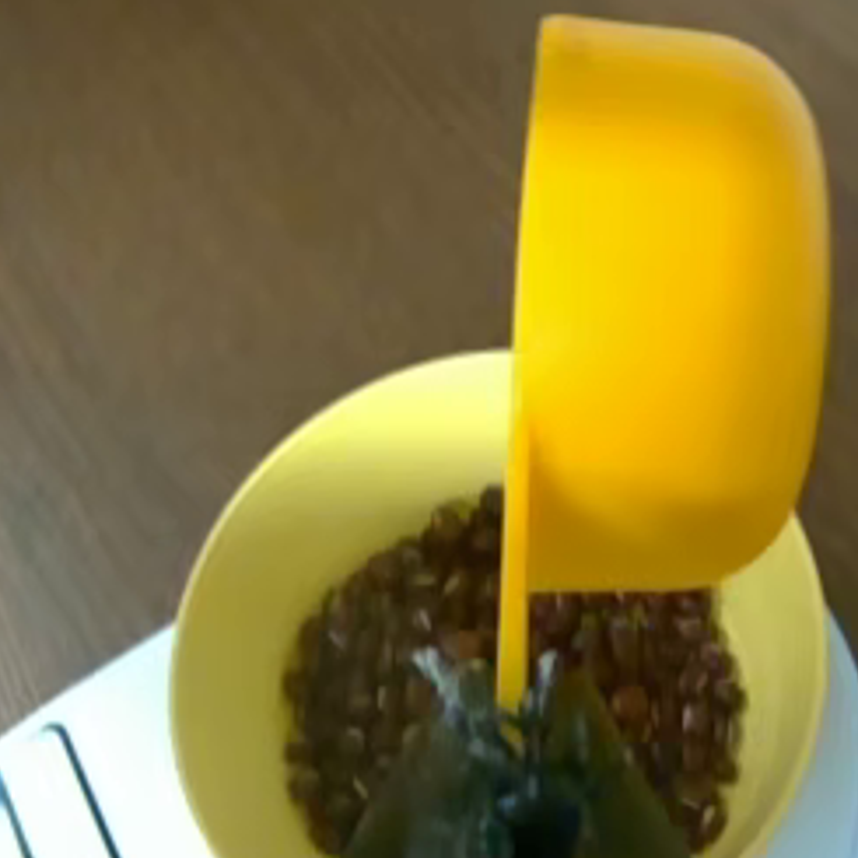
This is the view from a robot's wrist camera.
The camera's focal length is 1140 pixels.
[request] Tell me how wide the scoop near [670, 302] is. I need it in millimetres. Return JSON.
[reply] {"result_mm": 29}
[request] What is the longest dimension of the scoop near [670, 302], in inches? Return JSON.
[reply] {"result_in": 2.2}
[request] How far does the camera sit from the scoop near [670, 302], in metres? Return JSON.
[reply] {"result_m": 0.101}
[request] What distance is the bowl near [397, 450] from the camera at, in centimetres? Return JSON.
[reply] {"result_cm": 24.8}
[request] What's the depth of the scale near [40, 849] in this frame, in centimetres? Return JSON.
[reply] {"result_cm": 25.3}
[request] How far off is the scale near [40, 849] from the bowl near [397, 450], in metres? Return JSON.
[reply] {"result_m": 0.122}
